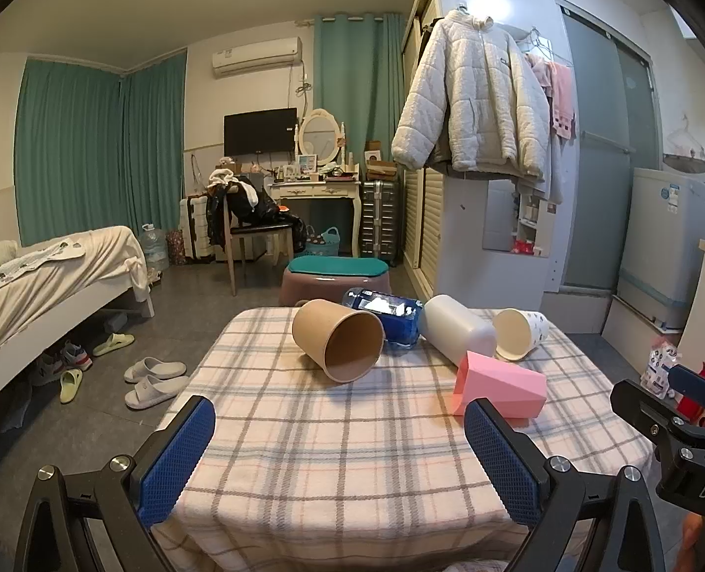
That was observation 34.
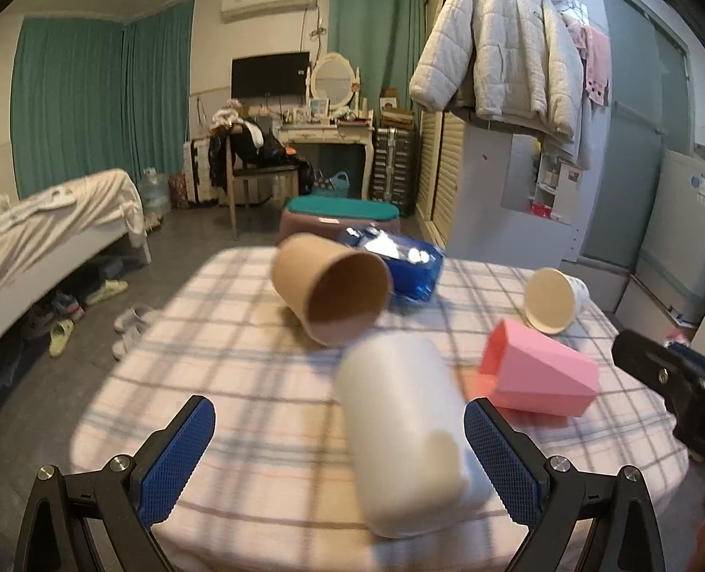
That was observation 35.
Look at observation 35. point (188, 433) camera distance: 7.9 cm
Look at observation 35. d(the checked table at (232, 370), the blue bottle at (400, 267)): 18.5 cm
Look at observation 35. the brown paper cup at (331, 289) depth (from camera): 32.5 cm
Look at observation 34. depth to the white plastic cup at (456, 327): 36.1 cm
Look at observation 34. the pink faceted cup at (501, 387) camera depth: 26.0 cm
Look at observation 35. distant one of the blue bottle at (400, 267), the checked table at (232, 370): The blue bottle
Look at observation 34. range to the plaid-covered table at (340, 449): 24.9 cm
